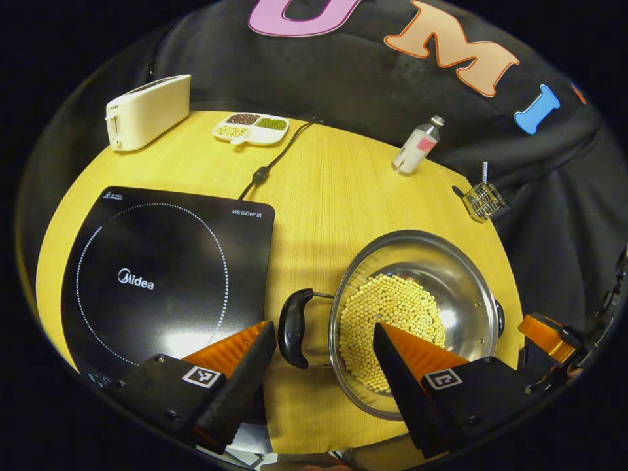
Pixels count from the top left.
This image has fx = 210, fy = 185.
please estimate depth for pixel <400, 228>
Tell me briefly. Pixel <400, 228> is at a depth of 35.2 centimeters.
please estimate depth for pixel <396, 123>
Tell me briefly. Pixel <396, 123> is at a depth of 50.4 centimeters.
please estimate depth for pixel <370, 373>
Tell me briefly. Pixel <370, 373> is at a depth of 18.8 centimeters.
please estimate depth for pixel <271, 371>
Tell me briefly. Pixel <271, 371> is at a depth of 17.6 centimeters.
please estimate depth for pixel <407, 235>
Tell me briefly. Pixel <407, 235> is at a depth of 23.7 centimeters.
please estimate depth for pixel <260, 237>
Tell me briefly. Pixel <260, 237> is at a depth of 20.5 centimeters.
